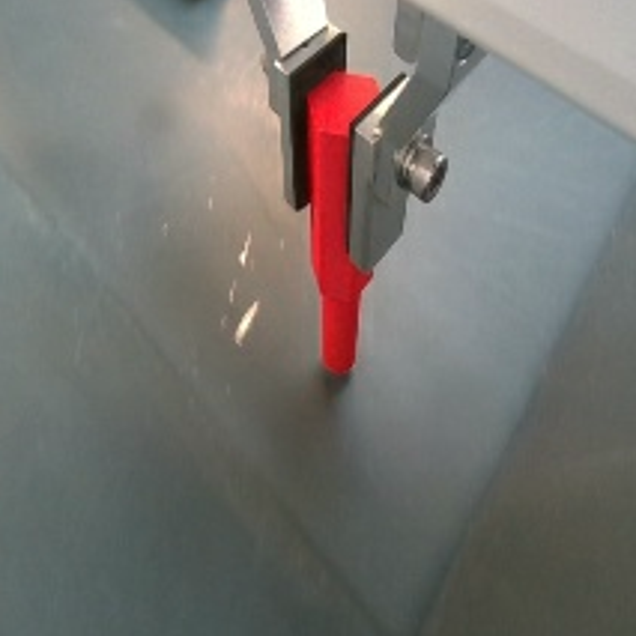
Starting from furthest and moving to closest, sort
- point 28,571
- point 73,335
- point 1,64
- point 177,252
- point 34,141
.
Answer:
point 1,64
point 34,141
point 177,252
point 73,335
point 28,571

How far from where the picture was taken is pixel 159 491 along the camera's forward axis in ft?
0.505

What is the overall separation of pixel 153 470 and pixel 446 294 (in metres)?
0.145

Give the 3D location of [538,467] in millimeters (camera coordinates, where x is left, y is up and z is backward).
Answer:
(-83, -42, -175)

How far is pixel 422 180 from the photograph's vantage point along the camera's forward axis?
0.376 feet

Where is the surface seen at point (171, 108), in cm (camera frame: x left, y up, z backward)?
(8.6, 9.3, -27.3)

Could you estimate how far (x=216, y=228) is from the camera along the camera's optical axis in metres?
0.240

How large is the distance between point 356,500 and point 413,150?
0.115 metres

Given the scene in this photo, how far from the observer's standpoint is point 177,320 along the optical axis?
0.720 feet

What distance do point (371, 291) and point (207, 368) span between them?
8.2 centimetres

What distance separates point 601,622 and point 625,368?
7.8cm

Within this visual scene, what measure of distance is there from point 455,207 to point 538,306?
5.7cm

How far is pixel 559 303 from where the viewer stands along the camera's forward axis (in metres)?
0.227

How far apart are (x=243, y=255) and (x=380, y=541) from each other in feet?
0.394

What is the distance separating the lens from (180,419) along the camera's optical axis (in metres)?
0.182

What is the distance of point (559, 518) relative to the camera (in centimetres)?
15.8

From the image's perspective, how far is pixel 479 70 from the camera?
0.290m

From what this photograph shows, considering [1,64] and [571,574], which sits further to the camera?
[1,64]

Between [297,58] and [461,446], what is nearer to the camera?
[297,58]

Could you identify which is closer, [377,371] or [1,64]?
[377,371]

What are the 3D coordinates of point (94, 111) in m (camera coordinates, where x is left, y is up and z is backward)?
(0.132, 0.091, -0.271)

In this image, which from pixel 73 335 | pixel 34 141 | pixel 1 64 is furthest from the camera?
pixel 1 64

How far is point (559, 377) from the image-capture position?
0.644 feet
